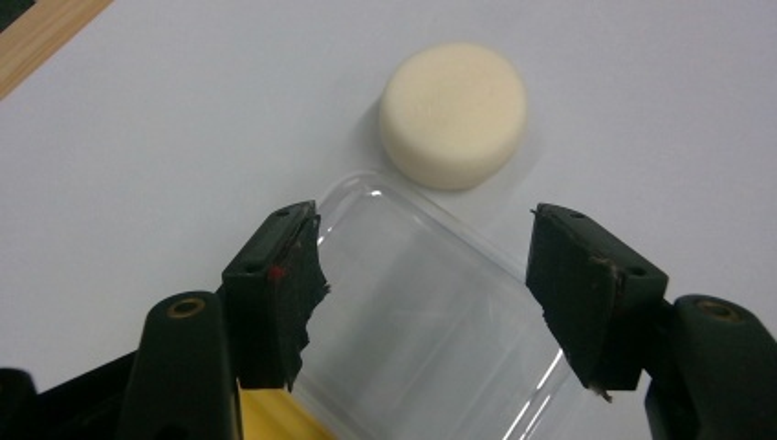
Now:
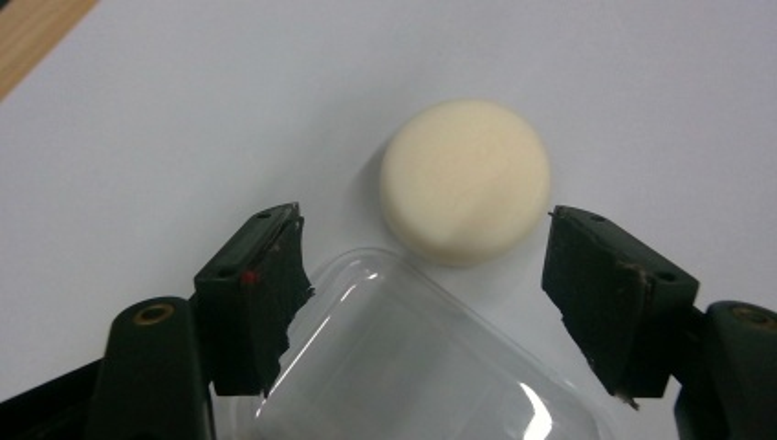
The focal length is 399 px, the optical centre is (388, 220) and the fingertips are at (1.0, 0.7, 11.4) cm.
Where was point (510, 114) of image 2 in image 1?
[493, 57]
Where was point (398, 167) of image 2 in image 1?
[394, 106]
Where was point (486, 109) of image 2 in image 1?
[473, 52]
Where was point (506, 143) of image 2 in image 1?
[490, 78]
